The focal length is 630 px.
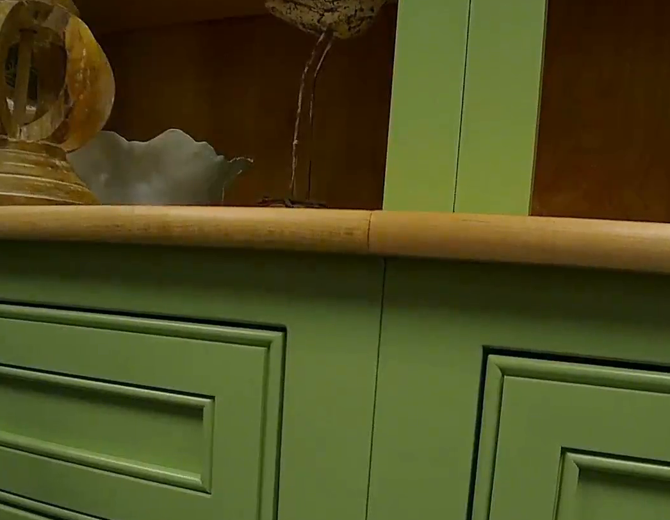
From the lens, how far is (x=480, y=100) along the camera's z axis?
427 mm

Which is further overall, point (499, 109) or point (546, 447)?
point (499, 109)

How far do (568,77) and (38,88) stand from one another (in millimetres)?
527

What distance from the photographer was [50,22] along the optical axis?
0.482 metres

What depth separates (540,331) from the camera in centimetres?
27.3

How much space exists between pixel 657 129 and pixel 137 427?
59.5cm

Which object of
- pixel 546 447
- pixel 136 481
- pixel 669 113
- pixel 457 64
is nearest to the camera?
pixel 546 447

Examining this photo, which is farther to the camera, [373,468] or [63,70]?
[63,70]

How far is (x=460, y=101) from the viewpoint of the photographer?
1.421 ft

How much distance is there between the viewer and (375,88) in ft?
2.482

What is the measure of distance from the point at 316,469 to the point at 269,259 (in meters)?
0.111

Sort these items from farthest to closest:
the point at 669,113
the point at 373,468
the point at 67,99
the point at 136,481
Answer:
the point at 669,113 > the point at 67,99 > the point at 136,481 > the point at 373,468

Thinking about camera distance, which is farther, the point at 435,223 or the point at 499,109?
the point at 499,109

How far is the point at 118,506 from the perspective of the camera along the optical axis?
359mm

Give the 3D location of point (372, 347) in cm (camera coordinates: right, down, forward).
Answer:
(1.7, 4.1, 30.3)

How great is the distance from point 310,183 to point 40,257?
0.425 meters

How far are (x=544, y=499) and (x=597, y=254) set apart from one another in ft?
0.373

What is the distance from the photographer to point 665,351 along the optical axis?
0.252m

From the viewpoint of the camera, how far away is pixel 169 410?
0.354m

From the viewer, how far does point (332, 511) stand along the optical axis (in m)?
0.306

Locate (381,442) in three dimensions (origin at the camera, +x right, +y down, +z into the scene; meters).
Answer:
(0.022, 0.088, 0.299)

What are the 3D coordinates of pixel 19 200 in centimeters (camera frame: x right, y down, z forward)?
(-21.9, -4.5, 43.9)

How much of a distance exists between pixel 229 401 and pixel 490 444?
14.2 cm
